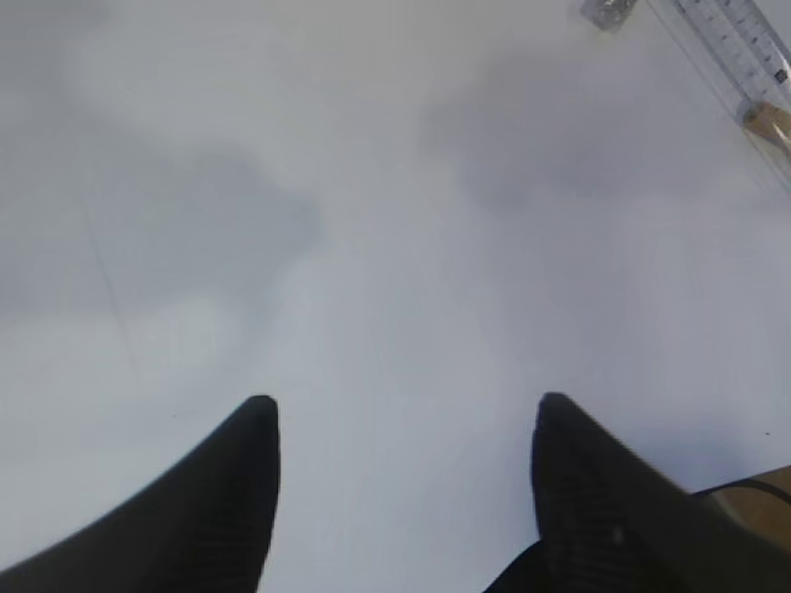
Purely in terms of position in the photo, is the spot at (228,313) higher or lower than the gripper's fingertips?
higher
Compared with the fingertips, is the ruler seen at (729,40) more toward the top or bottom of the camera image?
top
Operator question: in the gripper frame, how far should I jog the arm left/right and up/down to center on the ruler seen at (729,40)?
right by 0.149 m, up by 0.073 m
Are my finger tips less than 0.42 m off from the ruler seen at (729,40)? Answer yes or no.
yes
